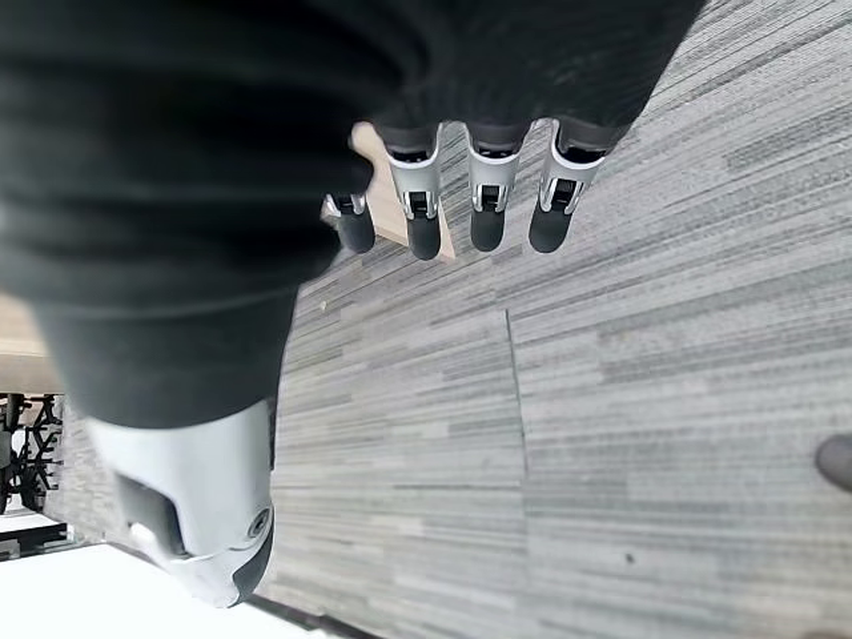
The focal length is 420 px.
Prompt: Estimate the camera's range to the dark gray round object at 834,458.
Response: 467 mm.

